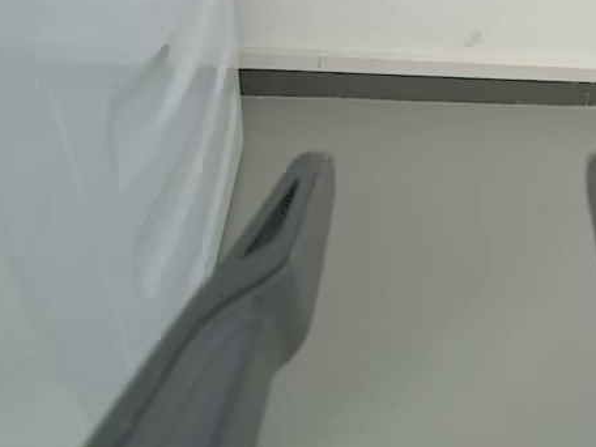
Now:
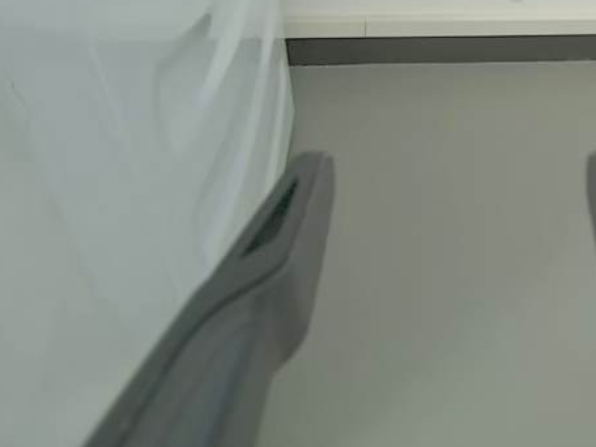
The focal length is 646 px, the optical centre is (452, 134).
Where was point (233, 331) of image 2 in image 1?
on the gripper
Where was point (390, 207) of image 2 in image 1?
[333, 240]
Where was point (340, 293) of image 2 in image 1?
hidden
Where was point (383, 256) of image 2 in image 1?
[324, 289]
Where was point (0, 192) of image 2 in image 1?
out of view
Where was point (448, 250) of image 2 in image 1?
[389, 285]
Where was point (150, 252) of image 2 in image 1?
[94, 283]
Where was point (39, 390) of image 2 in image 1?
out of view
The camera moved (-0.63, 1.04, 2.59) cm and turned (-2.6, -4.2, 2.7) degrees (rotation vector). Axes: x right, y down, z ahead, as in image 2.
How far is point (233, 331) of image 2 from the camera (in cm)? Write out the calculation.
Same point in image 1: it moves with the camera, so can't triangulate
Estimated depth: about 7.8 cm
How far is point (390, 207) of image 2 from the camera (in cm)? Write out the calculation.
Same point in image 1: (333, 240)
Lens distortion: small
With the camera's turn undone = (333, 240) rotated by (2.6, 4.2, -2.7) degrees = (386, 213)
Parallax in y = 213 - 207 = 6 px, too small to triangulate
Estimated depth: about 71.4 cm
